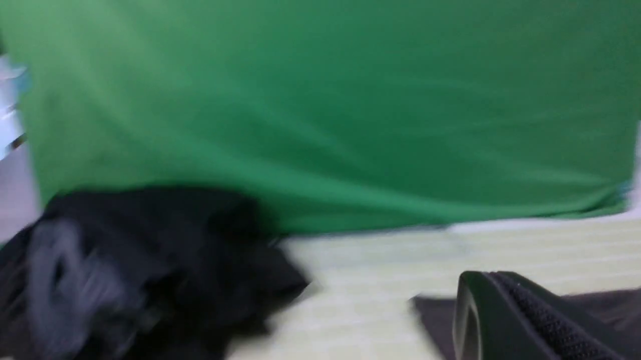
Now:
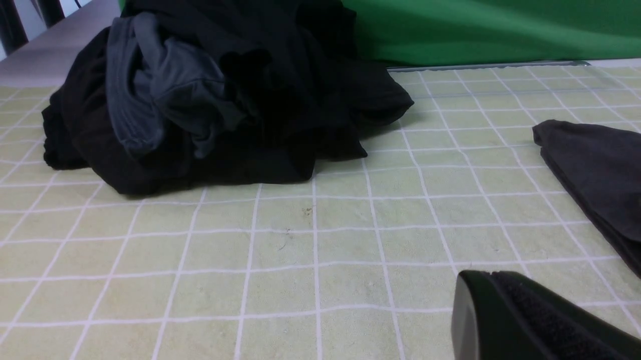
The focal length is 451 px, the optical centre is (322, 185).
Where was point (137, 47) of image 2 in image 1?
[60, 259]
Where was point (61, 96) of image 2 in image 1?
out of view
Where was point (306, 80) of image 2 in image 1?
[216, 283]
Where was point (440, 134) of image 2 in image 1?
[335, 307]
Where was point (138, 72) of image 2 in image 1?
[59, 281]
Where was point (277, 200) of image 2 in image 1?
out of view
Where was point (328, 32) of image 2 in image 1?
[236, 222]
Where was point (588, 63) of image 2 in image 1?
[450, 228]
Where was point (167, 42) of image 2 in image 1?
[90, 258]
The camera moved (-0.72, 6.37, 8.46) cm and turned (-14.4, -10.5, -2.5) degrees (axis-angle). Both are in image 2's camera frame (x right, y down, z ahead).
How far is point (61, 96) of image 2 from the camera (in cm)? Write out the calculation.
In image 1: out of view, so can't triangulate
Estimated depth: about 42.6 cm
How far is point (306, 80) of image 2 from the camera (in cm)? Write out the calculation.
In image 1: (216, 283)
Lens distortion: small
Corrected for the turn = (216, 283) rotated by (14.4, 10.5, 2.5) degrees = (301, 164)
Parallax in y = 164 - 80 = 84 px
Pixels from centre = 164 - 185 = -21 px
Depth = (focal length * move down - pixels from centre * move ahead) / parallax = (451 * 6.37 - (-21) * 8.46) / 84 = (2872.87 - (-177.66)) / 84 = 3050.53 / 84 = 36.3 cm
